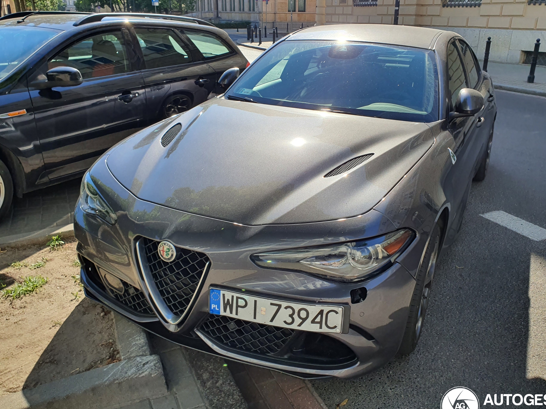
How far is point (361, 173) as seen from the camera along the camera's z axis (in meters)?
2.23

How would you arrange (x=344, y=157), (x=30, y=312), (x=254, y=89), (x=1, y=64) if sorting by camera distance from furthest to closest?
(x=1, y=64), (x=254, y=89), (x=30, y=312), (x=344, y=157)

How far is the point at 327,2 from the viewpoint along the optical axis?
25967mm

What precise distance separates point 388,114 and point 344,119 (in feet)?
0.97

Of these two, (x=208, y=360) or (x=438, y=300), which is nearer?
(x=208, y=360)

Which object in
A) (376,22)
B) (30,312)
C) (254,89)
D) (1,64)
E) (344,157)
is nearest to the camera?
(344,157)

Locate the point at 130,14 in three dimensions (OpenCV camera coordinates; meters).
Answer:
(-1.57, -2.09, 5.17)

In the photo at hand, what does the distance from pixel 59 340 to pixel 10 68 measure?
8.47 feet

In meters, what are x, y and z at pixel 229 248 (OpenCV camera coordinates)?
(-0.18, 0.18, 1.93)

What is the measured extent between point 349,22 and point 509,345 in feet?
85.9

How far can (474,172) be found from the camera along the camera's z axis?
3.82 metres

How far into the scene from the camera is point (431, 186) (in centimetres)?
237

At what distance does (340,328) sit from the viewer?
1.94 m

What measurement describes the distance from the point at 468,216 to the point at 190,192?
10.2ft

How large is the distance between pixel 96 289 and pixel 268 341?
1.03 m

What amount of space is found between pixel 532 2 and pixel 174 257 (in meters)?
17.9

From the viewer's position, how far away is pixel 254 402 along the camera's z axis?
2321 mm

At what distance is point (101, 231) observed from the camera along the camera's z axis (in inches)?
90.3

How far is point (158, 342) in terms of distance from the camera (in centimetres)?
266

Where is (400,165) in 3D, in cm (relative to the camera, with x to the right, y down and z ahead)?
(64, -20, 233)

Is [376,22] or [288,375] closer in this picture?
[288,375]

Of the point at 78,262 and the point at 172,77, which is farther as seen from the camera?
the point at 172,77

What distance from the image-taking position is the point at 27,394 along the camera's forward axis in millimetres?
2188
